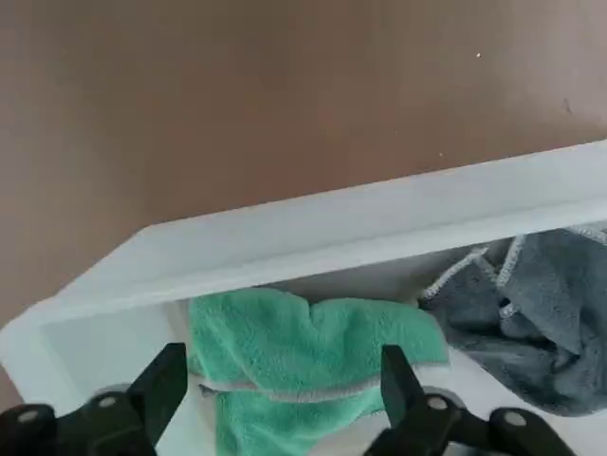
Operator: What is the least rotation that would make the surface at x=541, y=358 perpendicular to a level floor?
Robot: About 68°
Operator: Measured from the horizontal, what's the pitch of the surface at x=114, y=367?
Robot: About 89°
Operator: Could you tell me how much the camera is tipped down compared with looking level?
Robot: About 66°
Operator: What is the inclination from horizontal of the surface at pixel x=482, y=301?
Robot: About 5°
